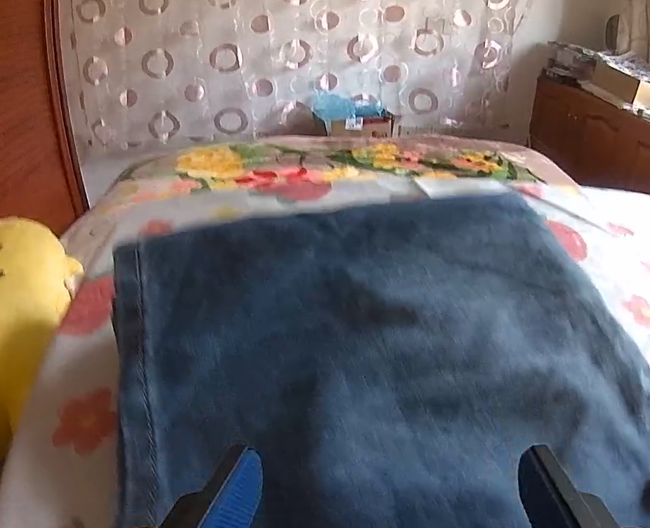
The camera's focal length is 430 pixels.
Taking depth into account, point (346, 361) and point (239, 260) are 2.9 inches apart.
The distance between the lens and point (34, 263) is 20.6 inches.
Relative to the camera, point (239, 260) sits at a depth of 8.3 inches.
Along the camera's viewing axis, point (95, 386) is 8.5 inches out.
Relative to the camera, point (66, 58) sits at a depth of 65.2 inches.
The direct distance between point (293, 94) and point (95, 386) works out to 76.6 inches.
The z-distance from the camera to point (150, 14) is 64.6 inches.
